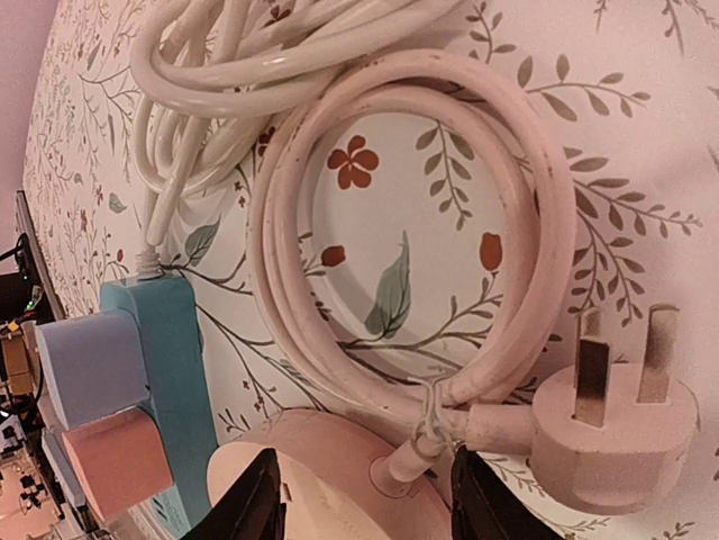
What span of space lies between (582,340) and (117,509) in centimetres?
18.7

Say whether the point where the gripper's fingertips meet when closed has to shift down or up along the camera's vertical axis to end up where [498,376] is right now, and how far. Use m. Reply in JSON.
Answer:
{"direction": "up", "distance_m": 0.029}

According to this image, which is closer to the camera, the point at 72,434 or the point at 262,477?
the point at 262,477

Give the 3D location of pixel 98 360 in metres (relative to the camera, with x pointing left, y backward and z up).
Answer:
(0.102, -0.121, -0.036)

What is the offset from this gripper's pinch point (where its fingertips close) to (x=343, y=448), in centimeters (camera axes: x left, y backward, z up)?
(0.7, -1.6, -0.3)

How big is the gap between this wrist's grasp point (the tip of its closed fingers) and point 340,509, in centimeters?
1.7

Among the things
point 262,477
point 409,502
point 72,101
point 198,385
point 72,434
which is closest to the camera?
point 262,477

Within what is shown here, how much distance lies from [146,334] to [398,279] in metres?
0.110

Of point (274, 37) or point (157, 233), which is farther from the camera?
point (157, 233)

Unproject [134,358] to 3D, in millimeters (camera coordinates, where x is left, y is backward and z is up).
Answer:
(94, -137, -37)

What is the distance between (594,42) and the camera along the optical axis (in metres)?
0.071

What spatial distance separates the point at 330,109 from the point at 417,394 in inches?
3.20

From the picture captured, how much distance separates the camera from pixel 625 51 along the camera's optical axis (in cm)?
6.7

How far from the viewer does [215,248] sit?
153 millimetres

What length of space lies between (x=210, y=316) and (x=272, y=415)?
51mm

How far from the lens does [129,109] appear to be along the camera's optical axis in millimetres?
188

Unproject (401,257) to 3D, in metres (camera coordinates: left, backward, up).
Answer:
(-0.011, -0.108, 0.003)

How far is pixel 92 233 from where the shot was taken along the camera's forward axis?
237 millimetres

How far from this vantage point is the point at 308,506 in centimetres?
10.1

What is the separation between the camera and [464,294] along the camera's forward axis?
99 millimetres

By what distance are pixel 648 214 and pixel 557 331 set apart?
1.44 inches

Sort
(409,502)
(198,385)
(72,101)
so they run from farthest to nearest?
(72,101), (198,385), (409,502)

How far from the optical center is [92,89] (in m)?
0.225

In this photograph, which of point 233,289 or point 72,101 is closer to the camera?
point 233,289

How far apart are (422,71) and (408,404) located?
84 millimetres

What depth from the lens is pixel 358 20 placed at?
8.3 cm

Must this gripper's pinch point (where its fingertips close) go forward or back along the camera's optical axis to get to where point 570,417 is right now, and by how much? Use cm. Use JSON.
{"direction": "back", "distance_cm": 3.1}
